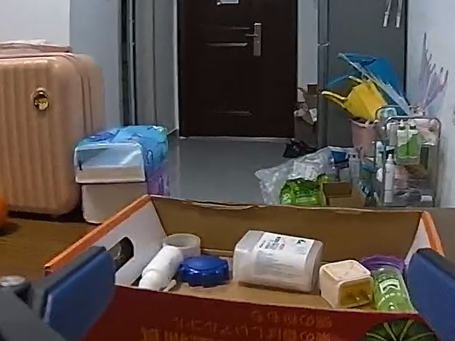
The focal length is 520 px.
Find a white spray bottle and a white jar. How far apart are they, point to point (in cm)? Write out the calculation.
White spray bottle: at (161, 267), depth: about 51.4 cm
White jar: at (277, 260), depth: about 50.9 cm
Offset in the image plane: about 12.0 cm
Depth offset = 51.4 - 50.9 = 0.5 cm
Distance = sqrt(offset in the image plane^2 + depth offset^2) = sqrt(12.0^2 + 0.5^2) = 12.0 cm
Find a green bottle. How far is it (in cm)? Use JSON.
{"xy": [390, 288], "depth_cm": 45.1}
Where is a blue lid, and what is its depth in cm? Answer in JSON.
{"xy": [203, 269], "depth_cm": 53.0}
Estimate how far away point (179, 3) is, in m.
4.987
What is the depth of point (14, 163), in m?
0.689
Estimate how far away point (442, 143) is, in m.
2.172
